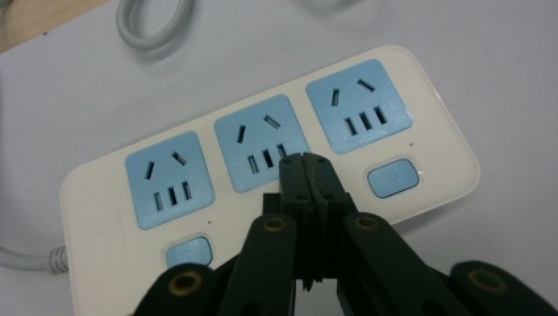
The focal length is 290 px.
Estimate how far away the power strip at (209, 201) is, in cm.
11.8
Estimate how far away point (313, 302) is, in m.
0.122
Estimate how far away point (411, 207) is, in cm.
10.6
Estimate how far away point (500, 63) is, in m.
0.148
